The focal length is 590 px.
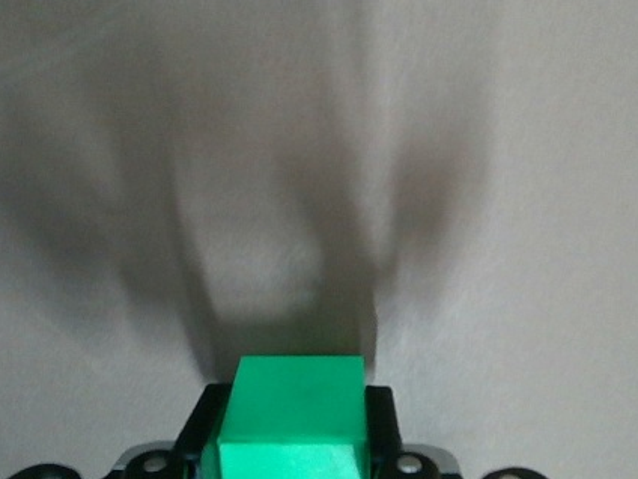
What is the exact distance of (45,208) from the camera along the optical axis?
0.151 meters

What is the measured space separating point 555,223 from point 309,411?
0.081 meters

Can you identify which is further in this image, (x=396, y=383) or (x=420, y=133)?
(x=396, y=383)

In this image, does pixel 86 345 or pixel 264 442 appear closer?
pixel 264 442

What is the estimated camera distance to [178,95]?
140mm

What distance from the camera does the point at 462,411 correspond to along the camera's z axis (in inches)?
6.99

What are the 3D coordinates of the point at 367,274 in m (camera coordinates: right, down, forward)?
(0.013, 0.010, 0.160)

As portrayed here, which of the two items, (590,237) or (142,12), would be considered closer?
(142,12)

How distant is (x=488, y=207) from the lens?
15.2 cm

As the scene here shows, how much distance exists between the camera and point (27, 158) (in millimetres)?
146

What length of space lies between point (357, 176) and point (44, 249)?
0.277ft

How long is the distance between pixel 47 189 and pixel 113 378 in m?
0.059

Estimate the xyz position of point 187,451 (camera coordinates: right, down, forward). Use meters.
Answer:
(-0.028, 0.045, 0.126)

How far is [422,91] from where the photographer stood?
0.459 feet

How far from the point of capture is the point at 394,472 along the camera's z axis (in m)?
0.115

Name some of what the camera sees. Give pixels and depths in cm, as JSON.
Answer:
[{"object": "green cube", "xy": [295, 451], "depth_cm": 13.1}]

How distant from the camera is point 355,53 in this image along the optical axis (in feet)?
0.448

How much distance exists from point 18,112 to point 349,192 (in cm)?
8.3
